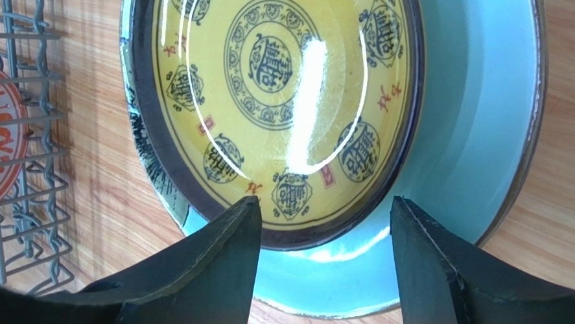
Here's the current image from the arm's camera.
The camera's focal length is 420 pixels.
Estimate the camera's range to pixel (417, 252).
=> 0.100m
What's the 3D distance pixel (388, 286) to the pale green flowered plate at (481, 71)?
=> 0.083m
is the camera less than 0.06m away from the pale green flowered plate at (481, 71)
=> No
